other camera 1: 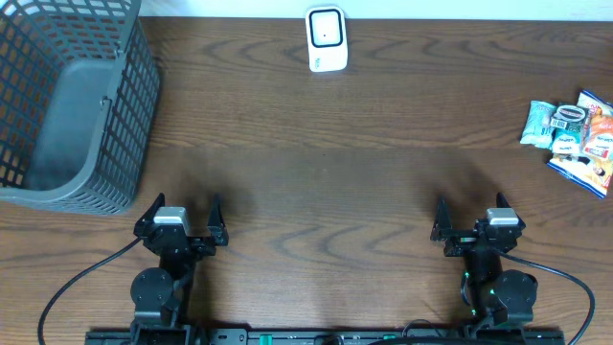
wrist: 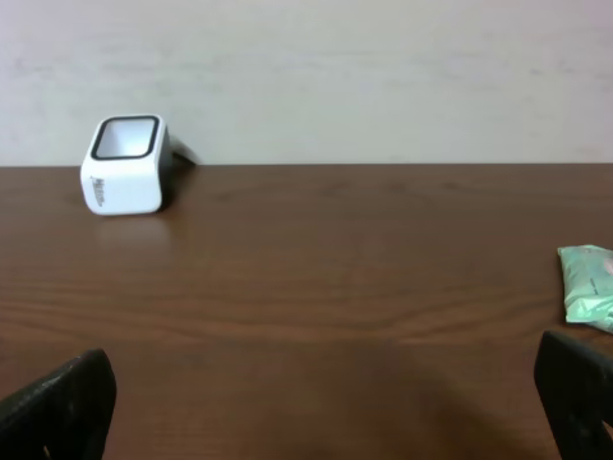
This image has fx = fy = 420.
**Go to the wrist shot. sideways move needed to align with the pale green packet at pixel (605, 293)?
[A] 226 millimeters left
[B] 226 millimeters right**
B

